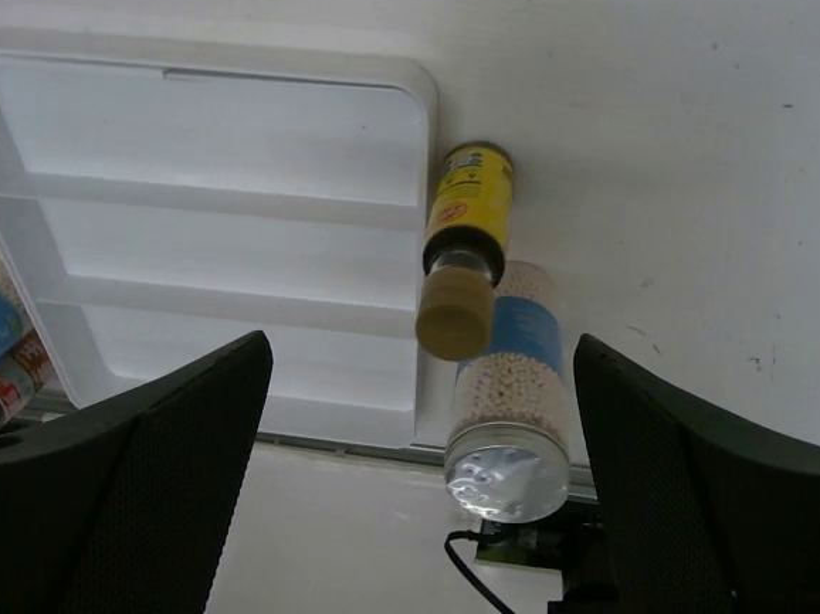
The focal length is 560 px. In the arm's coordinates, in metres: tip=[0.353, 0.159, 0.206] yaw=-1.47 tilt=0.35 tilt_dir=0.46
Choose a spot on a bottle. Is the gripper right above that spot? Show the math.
Bottle: at (464, 255)
Spot straight below the gripper: (479, 130)
Offset right in the image ≈ 0.005 m (measured parallel to the ground, though from here the point appears left of the landing spot)
Offset up in the image ≈ -0.015 m
Image right, in the arm's axes = (cos(yaw), sin(yaw)) = (cos(-1.47), sin(-1.47)) = (0.101, -0.995)
Image up, in the arm's axes = (-sin(yaw), cos(yaw)) = (0.995, 0.101)
Move = offset right × image right + offset up × image up = 0.005 × (0.101, -0.995) + (-0.015) × (0.995, 0.101) = (-0.014, -0.006) m
Goal = tip + move = (0.353, 0.159) + (-0.014, -0.006) = (0.339, 0.153) m
Length of the move = √((-0.014)² + (-0.006)²) = 0.015 m
Lined up (within 0.02 m)? 0.015 < 0.02, so yes
